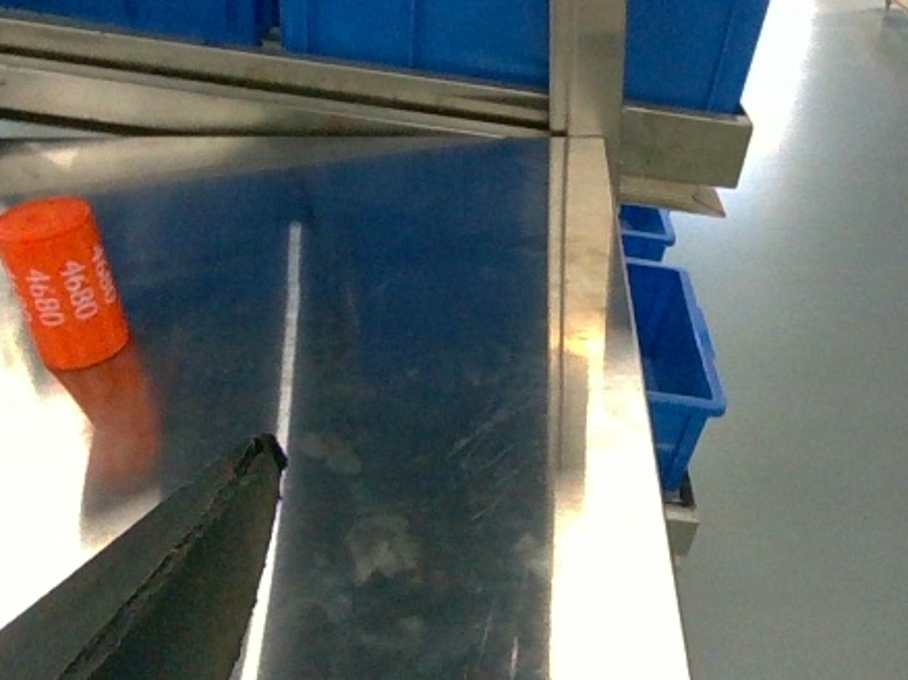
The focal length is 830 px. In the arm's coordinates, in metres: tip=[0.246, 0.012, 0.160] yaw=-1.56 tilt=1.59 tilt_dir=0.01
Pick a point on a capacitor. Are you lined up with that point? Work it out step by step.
Capacitor: pixel (61, 282)
Spot straight below the gripper: below the picture
Error right in the picture ≈ -0.256 m
Error up in the picture ≈ 0.294 m
Picture right, in the arm's axes = (cos(yaw), sin(yaw)) = (cos(-1.56), sin(-1.56)) = (0.011, -1.000)
Picture up, in the arm's axes = (-sin(yaw), cos(yaw)) = (1.000, 0.011)
Move = error right * picture right + error up * picture up = -0.256 * (0.011, -1.000) + 0.294 * (1.000, 0.011) = (0.291, 0.259) m
Target = tip + move = (0.246, 0.012) + (0.291, 0.259) = (0.537, 0.271) m
Length of the move = sqrt(0.291^2 + 0.259^2) = 0.390 m
Lined up (within 0.02 m)? 0.390 >= 0.02, so no
